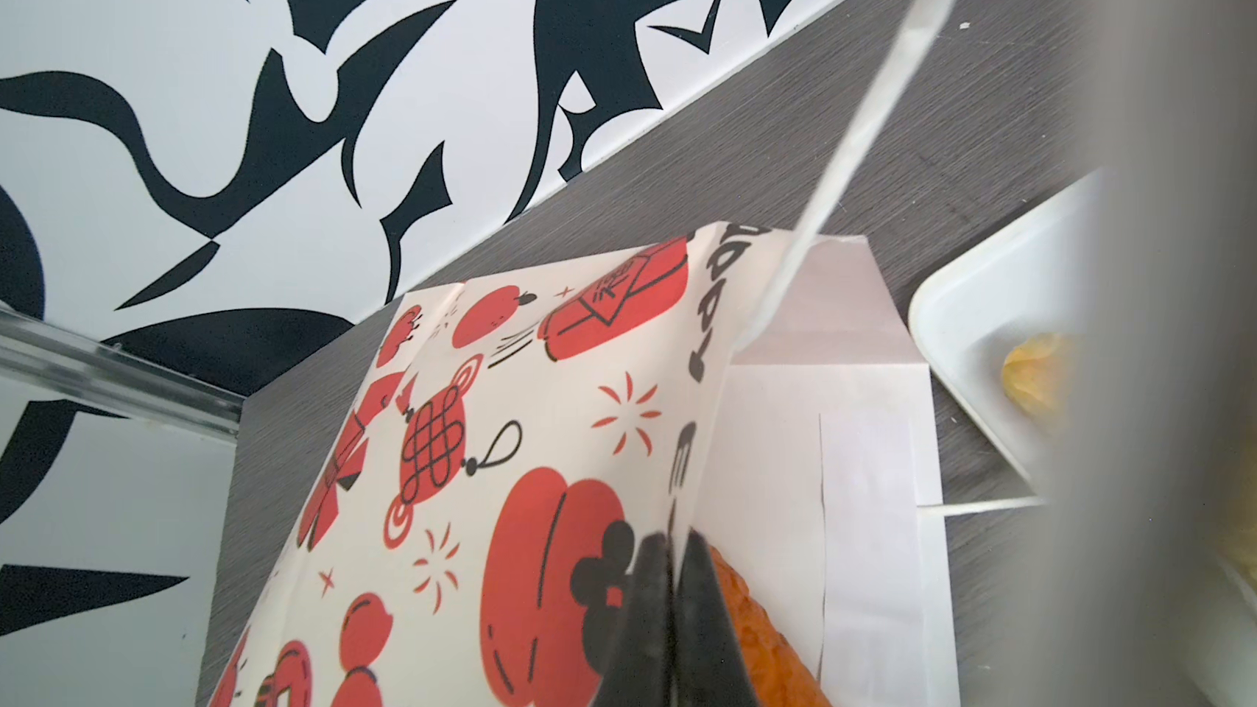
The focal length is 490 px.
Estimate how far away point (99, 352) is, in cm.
42.8
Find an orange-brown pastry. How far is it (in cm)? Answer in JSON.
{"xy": [795, 704], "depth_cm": 18.0}
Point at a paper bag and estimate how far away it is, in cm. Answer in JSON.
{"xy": [462, 612], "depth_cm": 12.6}
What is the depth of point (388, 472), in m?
0.191
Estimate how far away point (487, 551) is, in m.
0.130
